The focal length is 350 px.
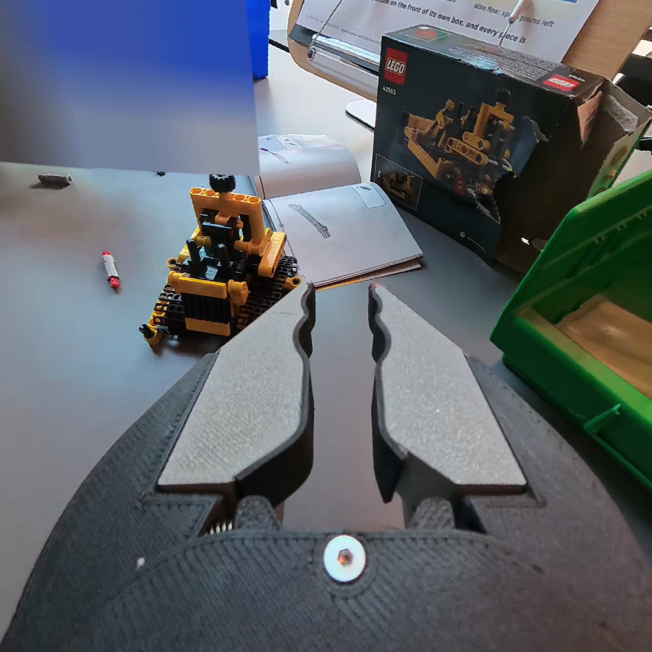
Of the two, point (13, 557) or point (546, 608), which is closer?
point (546, 608)

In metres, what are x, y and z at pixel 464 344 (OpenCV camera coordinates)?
(0.091, 0.012, 0.223)

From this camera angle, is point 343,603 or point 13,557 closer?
point 343,603

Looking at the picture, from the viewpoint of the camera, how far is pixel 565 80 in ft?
0.61

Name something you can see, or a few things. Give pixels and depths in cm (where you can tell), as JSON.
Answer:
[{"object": "black set box", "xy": [467, 130], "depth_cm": 23.0}, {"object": "red-tipped grey pin", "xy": [110, 269], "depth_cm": 24.2}, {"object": "blue bin", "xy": [258, 22]}, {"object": "green bin", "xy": [646, 331], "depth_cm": 23.2}]

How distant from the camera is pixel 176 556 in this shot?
5.2cm

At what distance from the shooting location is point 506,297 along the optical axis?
251 millimetres

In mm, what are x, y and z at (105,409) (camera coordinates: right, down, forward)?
(-114, 43, 189)

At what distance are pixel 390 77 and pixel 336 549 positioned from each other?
299mm

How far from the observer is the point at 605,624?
43 mm

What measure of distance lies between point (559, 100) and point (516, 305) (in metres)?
0.12

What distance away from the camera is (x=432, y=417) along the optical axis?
7.6 cm

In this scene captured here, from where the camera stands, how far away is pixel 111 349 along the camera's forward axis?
0.696 feet

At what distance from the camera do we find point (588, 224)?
0.16 meters

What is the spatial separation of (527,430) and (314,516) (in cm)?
11.8

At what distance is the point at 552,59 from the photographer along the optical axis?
9.80 inches

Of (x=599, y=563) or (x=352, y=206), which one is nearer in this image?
(x=599, y=563)

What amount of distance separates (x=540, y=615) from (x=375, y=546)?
2.2cm
